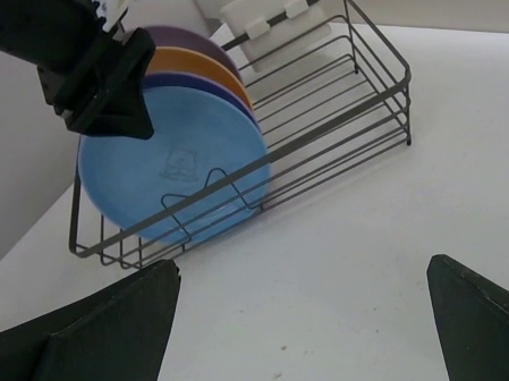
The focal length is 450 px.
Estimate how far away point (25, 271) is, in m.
0.66
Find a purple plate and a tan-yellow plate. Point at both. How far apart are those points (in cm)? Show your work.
Purple plate: at (166, 35), depth: about 52.5 cm
Tan-yellow plate: at (169, 58), depth: about 47.8 cm
Difference in the image plane: about 4.7 cm
Depth difference = 52.5 - 47.8 = 4.7 cm
Total distance = sqrt(difference in the image plane^2 + depth difference^2) = sqrt(4.7^2 + 4.7^2) = 6.6 cm
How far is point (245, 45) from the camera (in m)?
0.62
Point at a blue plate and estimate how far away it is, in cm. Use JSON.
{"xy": [204, 140], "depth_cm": 47.4}
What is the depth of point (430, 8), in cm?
61.7
